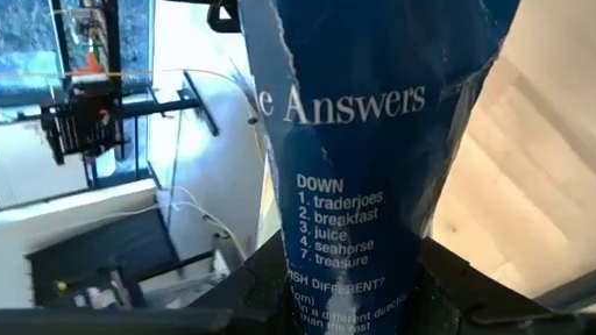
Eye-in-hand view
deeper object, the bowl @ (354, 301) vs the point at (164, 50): point at (164, 50)
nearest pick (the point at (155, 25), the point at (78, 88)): point at (78, 88)
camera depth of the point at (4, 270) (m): 4.03
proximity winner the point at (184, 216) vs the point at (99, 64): point at (99, 64)
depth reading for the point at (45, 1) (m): 3.16
